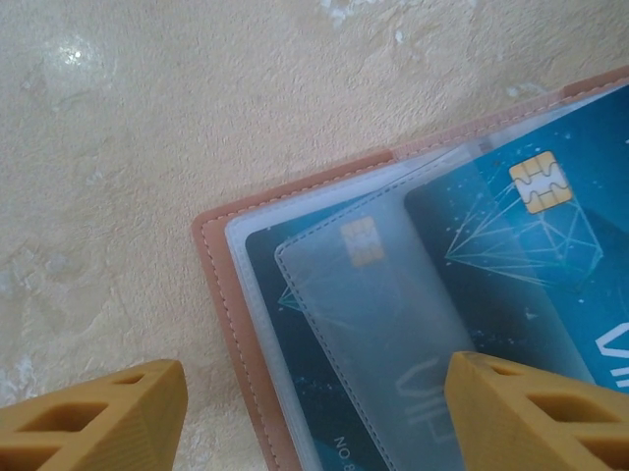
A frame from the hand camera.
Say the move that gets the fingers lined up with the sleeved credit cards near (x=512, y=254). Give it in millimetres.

Right by 46mm, up by 28mm

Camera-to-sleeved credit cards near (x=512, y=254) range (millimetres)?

89mm

